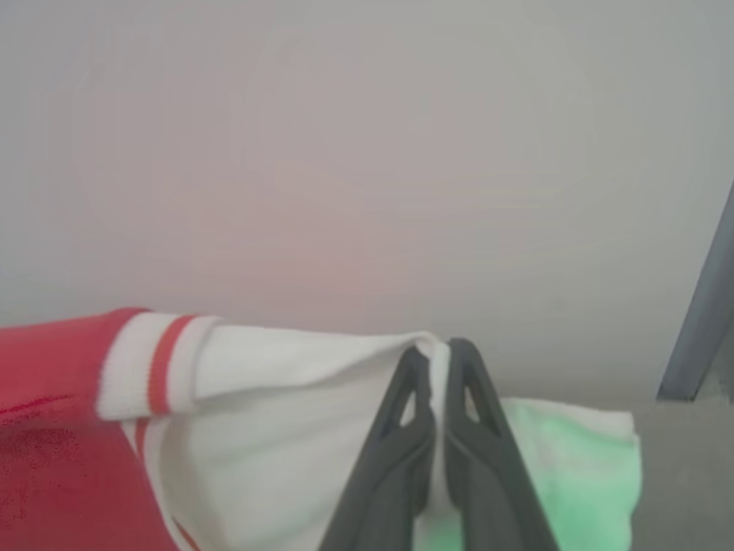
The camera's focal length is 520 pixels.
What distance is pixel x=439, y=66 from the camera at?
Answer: approx. 0.294 metres
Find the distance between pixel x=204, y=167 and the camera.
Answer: approx. 0.361 metres
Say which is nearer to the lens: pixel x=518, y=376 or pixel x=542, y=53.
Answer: pixel x=542, y=53
